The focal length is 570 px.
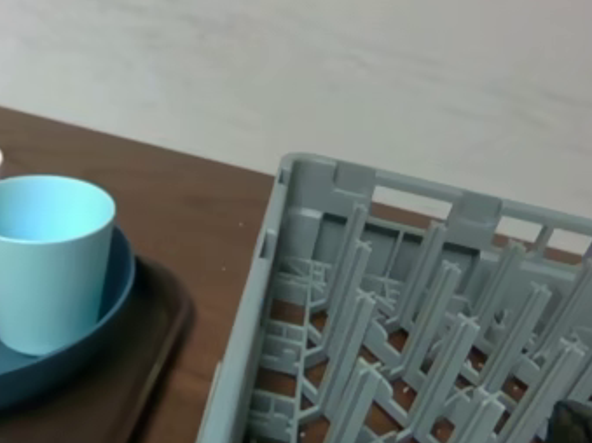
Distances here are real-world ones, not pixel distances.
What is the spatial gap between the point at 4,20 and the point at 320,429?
53.1cm

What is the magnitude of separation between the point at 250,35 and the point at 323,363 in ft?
1.125

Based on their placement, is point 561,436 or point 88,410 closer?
point 561,436

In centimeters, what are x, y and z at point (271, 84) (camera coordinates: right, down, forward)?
(-2.6, -13.7, 57.6)

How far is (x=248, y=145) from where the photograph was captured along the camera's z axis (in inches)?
23.94

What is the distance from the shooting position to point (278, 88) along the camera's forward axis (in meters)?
0.577

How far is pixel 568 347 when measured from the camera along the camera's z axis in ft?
0.921

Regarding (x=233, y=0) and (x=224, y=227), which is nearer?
(x=224, y=227)

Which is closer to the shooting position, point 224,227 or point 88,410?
point 88,410

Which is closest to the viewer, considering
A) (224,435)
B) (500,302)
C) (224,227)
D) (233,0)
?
(224,435)

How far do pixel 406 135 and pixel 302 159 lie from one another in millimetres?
214

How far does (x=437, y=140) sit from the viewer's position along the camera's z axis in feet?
1.908

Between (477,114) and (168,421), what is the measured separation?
0.420m

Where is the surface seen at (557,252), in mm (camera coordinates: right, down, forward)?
(202, 24, 452)

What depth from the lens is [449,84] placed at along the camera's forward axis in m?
0.557

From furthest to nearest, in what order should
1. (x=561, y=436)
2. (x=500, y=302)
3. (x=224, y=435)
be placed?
(x=500, y=302) → (x=224, y=435) → (x=561, y=436)

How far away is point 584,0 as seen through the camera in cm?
51.5

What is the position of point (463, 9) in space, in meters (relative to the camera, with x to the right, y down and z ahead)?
(0.149, -0.190, 0.529)

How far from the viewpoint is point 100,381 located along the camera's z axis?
307mm

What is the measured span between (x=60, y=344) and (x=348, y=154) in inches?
14.83

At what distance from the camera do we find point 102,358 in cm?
32.2

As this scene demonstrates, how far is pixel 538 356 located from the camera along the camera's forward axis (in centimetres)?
40.0

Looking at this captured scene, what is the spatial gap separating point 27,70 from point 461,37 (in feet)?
1.465
